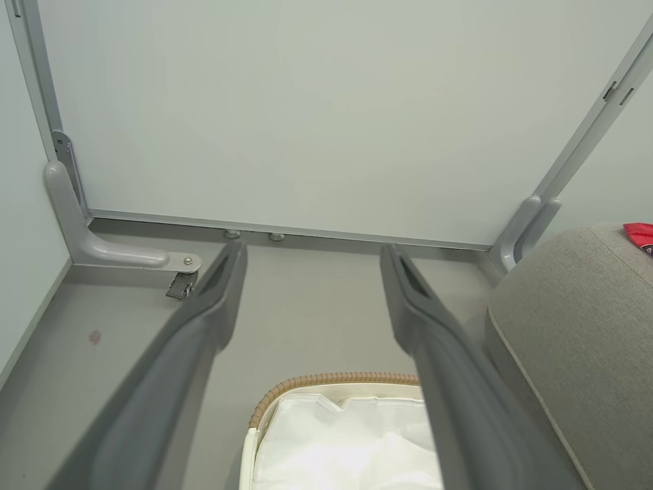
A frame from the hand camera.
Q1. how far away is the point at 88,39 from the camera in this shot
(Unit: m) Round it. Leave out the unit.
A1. 0.44

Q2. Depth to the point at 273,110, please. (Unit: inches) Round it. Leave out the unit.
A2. 22

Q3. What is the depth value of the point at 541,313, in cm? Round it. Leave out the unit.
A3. 53

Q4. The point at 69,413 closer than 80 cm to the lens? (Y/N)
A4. Y

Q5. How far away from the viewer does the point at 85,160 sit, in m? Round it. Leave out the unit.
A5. 0.55

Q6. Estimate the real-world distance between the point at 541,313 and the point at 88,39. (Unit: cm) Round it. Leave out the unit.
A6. 79

